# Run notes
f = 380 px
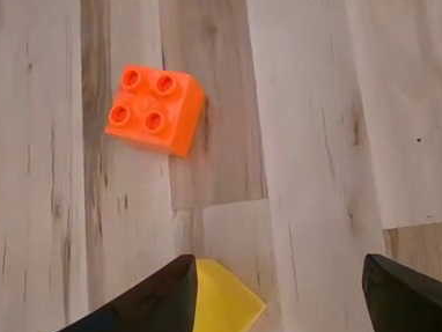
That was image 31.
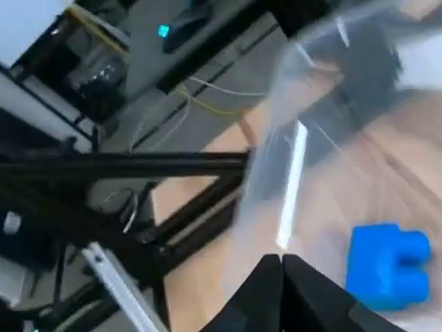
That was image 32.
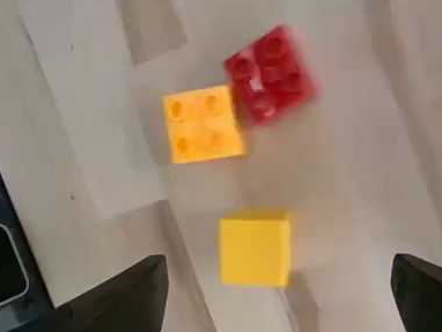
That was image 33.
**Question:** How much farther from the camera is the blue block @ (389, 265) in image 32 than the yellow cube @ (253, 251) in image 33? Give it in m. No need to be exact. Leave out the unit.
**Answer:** 0.13

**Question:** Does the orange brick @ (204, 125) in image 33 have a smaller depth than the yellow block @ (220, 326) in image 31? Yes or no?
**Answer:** no

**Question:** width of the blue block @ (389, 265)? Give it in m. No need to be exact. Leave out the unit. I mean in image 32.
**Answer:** 0.06

